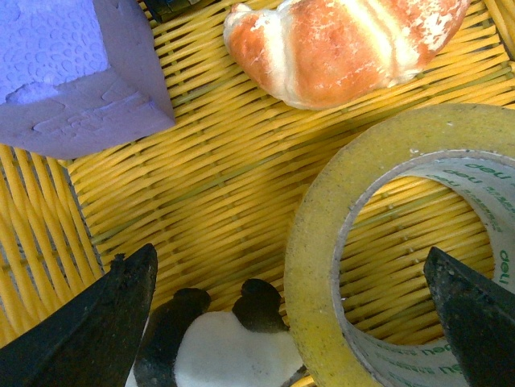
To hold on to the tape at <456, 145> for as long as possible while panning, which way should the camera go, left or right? right
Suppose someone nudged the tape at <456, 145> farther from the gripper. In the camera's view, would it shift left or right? right
